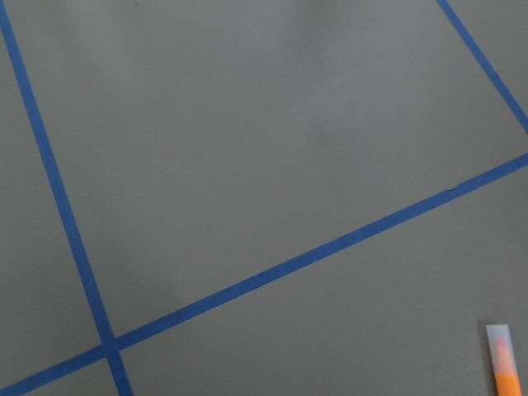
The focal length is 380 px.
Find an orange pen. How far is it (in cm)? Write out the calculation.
Pixel: (506, 377)
Edges: (493, 362), (514, 358)
Apparent span = √((514 − 493)² + (362 − 358)²) = 21 px
Actual span ≈ 1.7 cm
Distance = focal length × actual span / apparent span = 380 × 1.7 / 21 = 30.8 cm
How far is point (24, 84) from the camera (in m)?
0.347
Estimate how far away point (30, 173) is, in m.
0.326
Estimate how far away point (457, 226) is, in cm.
32.6
